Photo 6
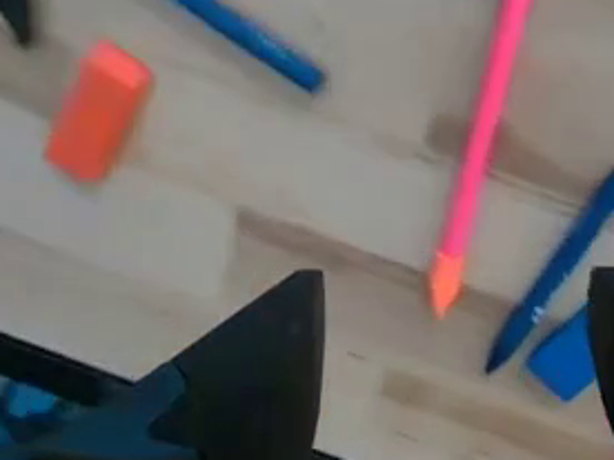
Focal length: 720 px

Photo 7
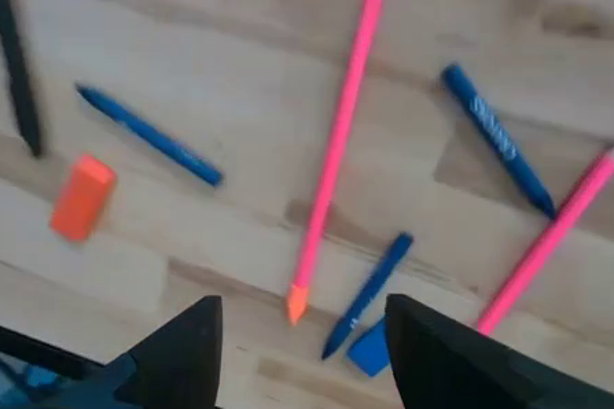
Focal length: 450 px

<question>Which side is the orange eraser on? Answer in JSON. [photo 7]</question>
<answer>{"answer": "left"}</answer>
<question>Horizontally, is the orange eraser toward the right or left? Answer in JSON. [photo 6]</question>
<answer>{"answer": "left"}</answer>
